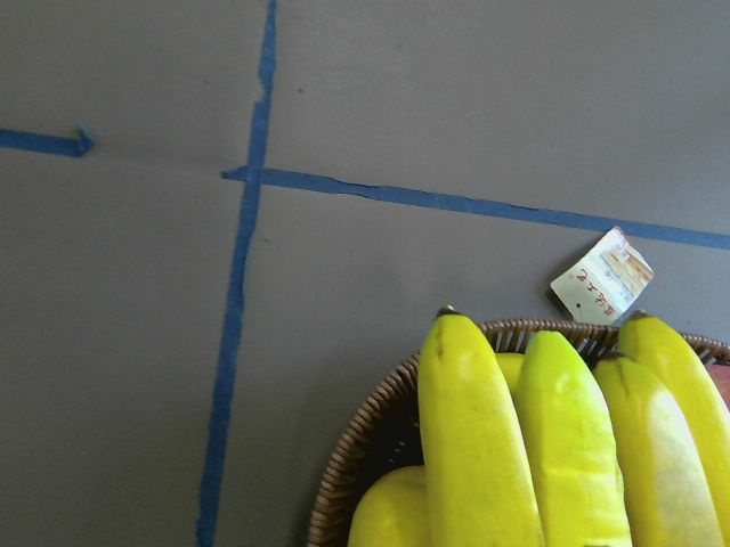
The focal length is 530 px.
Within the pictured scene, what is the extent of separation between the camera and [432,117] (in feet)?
1.100

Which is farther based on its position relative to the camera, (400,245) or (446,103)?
(446,103)

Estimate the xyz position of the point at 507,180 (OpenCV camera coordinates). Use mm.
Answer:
(90, -59, 339)

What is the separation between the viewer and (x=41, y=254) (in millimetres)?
270

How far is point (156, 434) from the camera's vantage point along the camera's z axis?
0.874 ft

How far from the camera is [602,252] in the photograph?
13.33 inches

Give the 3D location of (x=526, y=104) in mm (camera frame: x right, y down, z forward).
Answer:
(107, -112, 353)

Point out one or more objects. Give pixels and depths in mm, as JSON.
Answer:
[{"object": "paper tag", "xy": [602, 274], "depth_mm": 332}]

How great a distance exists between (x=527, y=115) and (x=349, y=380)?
0.210 m

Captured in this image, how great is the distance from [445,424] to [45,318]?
20.6cm

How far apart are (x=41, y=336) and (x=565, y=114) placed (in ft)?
1.123

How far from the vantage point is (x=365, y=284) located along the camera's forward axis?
0.305 m

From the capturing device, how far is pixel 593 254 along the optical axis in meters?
0.334

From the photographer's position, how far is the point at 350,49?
33.1 centimetres

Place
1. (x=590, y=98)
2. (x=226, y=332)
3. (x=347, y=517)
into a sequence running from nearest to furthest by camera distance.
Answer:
(x=347, y=517) < (x=226, y=332) < (x=590, y=98)

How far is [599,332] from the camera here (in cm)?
28.4

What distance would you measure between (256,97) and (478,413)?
0.731 feet

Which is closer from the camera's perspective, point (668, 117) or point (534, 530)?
point (534, 530)
